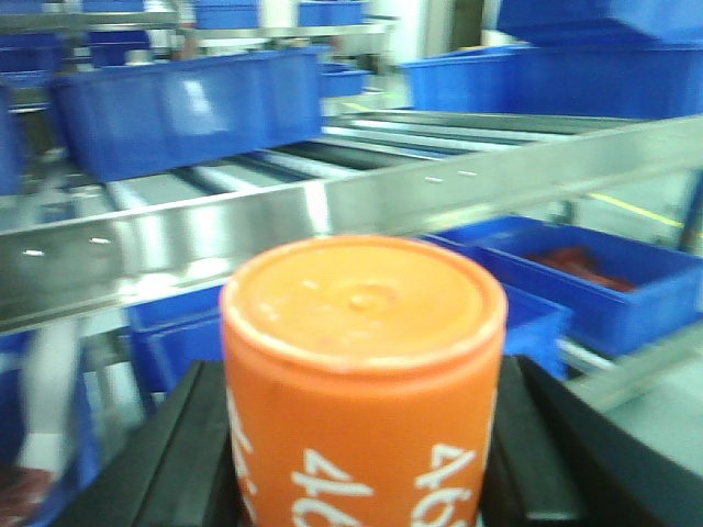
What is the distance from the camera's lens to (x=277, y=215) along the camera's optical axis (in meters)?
0.655

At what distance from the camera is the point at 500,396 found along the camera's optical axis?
0.097 metres

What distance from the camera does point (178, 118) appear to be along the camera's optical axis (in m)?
0.945

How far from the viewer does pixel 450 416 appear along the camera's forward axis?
0.070m

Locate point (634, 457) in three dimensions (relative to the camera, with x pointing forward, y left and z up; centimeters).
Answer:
(7.3, -3.8, -2.8)

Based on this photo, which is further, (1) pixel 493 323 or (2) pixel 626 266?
(2) pixel 626 266

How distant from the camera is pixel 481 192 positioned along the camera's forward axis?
2.652ft

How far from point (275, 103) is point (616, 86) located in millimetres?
709

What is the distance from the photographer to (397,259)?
99 mm

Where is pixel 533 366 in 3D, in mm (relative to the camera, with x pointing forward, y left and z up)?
(104, -35, -23)

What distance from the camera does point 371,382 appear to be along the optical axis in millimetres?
70

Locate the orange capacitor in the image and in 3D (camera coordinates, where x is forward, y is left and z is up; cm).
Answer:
[363, 331], at (7.9, -0.2, -1.3)

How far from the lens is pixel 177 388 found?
0.102 metres

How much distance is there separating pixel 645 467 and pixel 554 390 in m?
0.024

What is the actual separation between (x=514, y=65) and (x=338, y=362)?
143.3 centimetres

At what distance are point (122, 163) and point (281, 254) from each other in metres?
0.904

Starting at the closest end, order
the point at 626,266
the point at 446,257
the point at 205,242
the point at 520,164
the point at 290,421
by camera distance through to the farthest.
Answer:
the point at 290,421 < the point at 446,257 < the point at 205,242 < the point at 520,164 < the point at 626,266

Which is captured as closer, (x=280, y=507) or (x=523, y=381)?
(x=280, y=507)
